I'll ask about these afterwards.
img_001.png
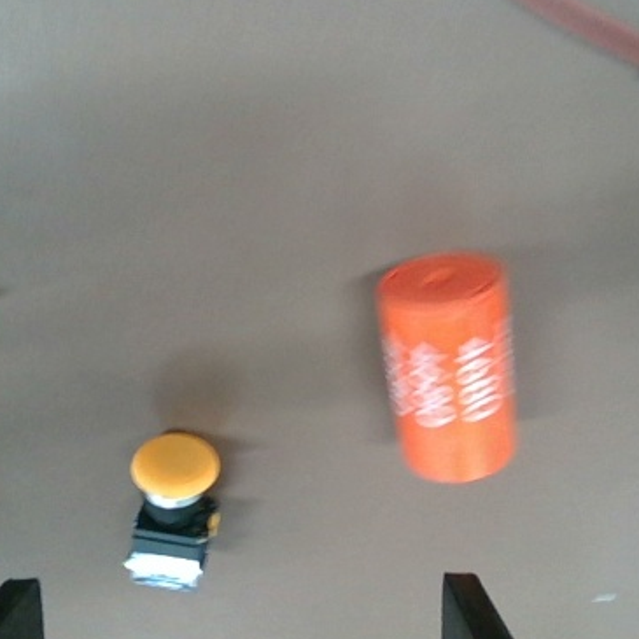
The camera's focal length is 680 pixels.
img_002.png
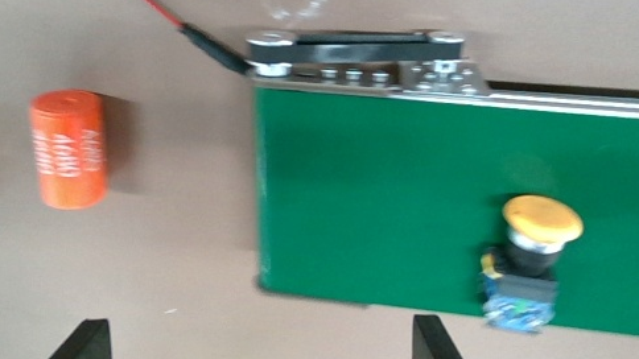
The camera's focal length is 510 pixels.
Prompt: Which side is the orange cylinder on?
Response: left

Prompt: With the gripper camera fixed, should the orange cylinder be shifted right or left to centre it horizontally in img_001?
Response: left

